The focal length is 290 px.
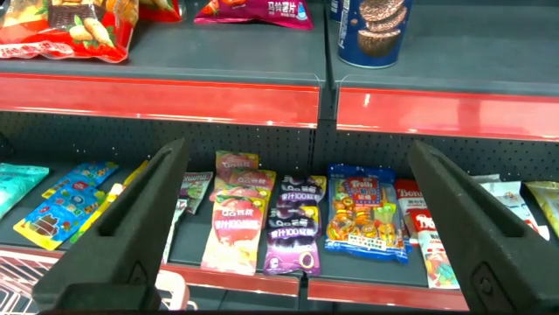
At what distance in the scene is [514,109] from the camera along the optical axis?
254mm

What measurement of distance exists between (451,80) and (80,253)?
299 mm

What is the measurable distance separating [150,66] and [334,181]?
0.492 m

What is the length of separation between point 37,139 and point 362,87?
88.7cm

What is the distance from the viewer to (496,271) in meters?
0.078

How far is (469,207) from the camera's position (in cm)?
9.0

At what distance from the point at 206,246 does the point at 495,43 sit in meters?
0.579

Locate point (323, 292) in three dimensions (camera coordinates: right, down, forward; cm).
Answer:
(8.6, 25.5, 56.4)

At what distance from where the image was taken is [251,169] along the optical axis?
75.1 centimetres

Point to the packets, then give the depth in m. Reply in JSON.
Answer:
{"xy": [292, 229], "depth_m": 0.617}

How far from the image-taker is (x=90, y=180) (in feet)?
2.418

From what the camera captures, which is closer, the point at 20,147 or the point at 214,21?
the point at 214,21

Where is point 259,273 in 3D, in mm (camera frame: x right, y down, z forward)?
(-40, 219, 569)

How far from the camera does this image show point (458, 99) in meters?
0.254

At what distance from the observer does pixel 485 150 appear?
2.223 feet

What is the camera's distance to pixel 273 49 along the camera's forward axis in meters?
0.333

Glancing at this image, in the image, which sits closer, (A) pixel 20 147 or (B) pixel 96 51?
(B) pixel 96 51

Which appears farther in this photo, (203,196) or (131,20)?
(203,196)
